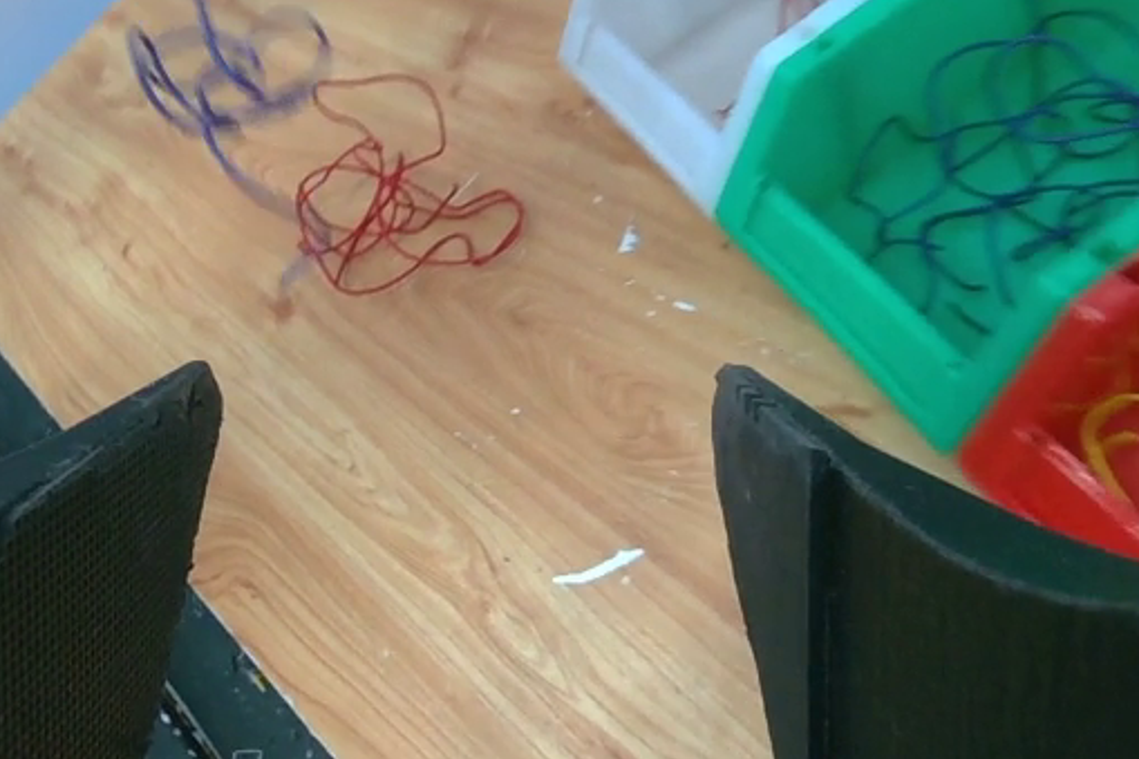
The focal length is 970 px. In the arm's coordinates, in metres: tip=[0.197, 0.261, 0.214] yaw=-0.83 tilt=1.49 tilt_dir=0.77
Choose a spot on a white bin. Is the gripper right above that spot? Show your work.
White bin: at (676, 48)
Going straight down, the gripper lands at: (730, 674)
Gap right in the image ~ 0.013 m (as if seen from straight overhead; perspective puts the point's pixel left of the landing spot)
Gap up in the image ~ 0.272 m
Image right, in the arm's axes = (cos(yaw), sin(yaw)) = (cos(-0.83), sin(-0.83)) = (0.675, -0.738)
Image up, in the arm's axes = (-sin(yaw), cos(yaw)) = (0.738, 0.675)
Move = gap right * image right + gap up * image up = 0.013 * (0.675, -0.738) + 0.272 * (0.738, 0.675) = (0.210, 0.174) m
Target = tip + move = (0.197, 0.261) + (0.210, 0.174) = (0.407, 0.435) m
Length of the move = sqrt(0.210**2 + 0.174**2) = 0.273 m
Lined up (within 0.02 m)? 0.273 >= 0.02, so no
